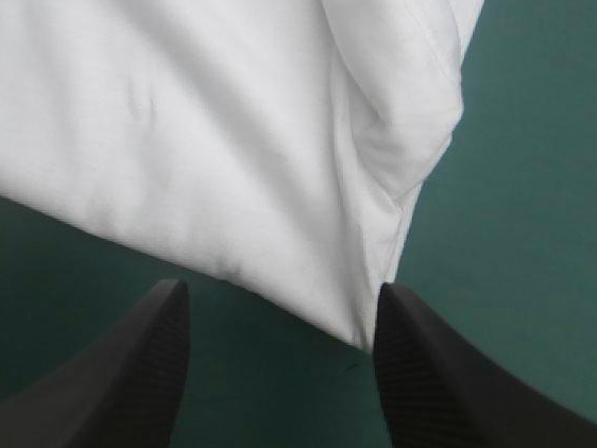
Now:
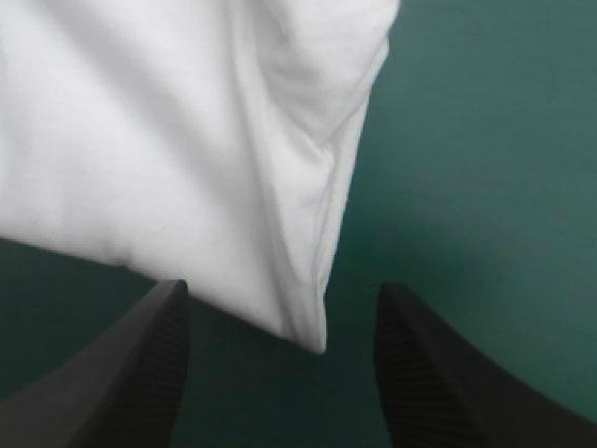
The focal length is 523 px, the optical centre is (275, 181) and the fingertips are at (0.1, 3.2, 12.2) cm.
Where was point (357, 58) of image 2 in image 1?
[431, 142]
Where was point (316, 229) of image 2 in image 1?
[386, 261]
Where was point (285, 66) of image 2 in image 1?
[377, 142]
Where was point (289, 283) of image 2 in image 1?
[365, 300]
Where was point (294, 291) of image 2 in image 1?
[369, 306]
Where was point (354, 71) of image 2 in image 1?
[428, 151]
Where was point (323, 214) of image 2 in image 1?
[393, 251]
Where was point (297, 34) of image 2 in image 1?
[393, 121]
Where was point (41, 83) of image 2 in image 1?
[181, 135]
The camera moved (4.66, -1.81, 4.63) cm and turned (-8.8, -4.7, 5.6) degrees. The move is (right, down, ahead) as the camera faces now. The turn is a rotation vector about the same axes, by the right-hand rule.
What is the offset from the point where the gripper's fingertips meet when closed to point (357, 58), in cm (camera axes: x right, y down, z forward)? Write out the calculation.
Match in image 1: (431, 142)
Lens distortion: small
With the camera's turn undone = (431, 142) rotated by (8.8, 4.7, -5.6) degrees = (475, 39)
Parallax in x = 475 - 357 = 118 px
Pixels from centre = 475 - 275 = 200 px
Depth = (focal length · move right - pixels from centre · move ahead) / parallax = (523 · 4.66 - 200 · 4.63) / 118 = (2437.18 - 926) / 118 = 1511.18 / 118 = 12.8 cm
Right of the camera = (x - centre x) · depth / focal length = (357 - 275) · 12.8 / 523 = 2.0 cm
Down from the camera = (y - centre y) · depth / focal length = (58 - 181) · 12.8 / 523 = -3.0 cm
Offset = (right, down, depth) - fingertips = (2.0, -3.0, 12.8) - (0.1, 3.2, 12.2) = (1.9, -6.2, 0.6) cm
Between the fingers? no
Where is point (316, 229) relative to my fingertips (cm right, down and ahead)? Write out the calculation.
Match in image 1: (386, 261)
Lens distortion: small
With the camera's turn undone = (386, 261) rotated by (8.8, 4.7, -5.6) degrees = (434, 168)
Parallax in x = 434 - 316 = 118 px
Pixels from centre = 434 - 275 = 159 px
Depth = (focal length · move right - pixels from centre · move ahead) / parallax = (523 · 4.66 - 159 · 4.63) / 118 = (2437.18 - 736.17) / 118 = 1701.01 / 118 = 14.4 cm
Right of the camera = (x - centre x) · depth / focal length = (316 - 275) · 14.4 / 523 = 1.1 cm
Down from the camera = (y - centre y) · depth / focal length = (229 - 181) · 14.4 / 523 = 1.3 cm
Offset = (right, down, depth) - fingertips = (1.1, 1.3, 14.4) - (0.1, 3.2, 12.2) = (1.0, -1.9, 2.2) cm
Between the fingers? no
